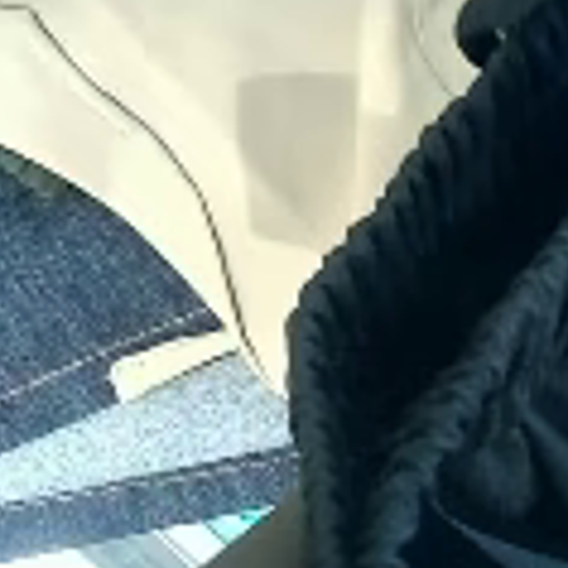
What's the depth of pixel (344, 122) in this frame (centimetres)? A rough figure will do.
Answer:
27 centimeters
Where along the depth axis is pixel (7, 180), counting from the camera (centimetres)? A rough figure will do.
Answer:
32 centimeters
Estimate depth: pixel (262, 392). Give it in centimetres. A rough figure will do.
Answer:
32 centimeters
